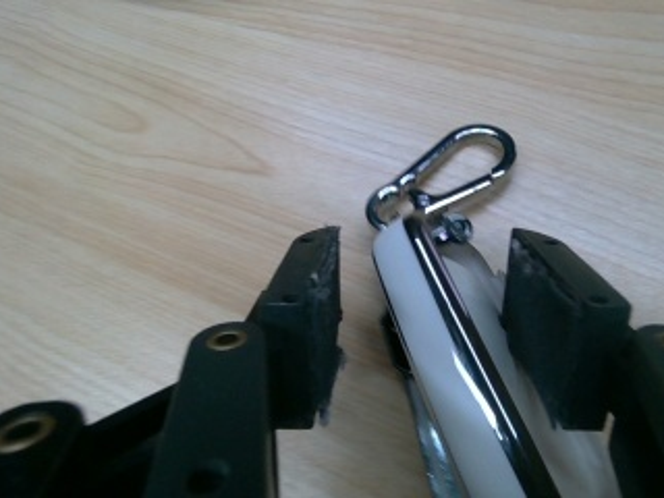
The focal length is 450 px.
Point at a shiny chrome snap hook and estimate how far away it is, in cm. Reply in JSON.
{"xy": [474, 133], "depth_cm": 13.0}
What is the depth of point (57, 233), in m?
0.14
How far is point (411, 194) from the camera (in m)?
0.13
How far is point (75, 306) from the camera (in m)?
0.13
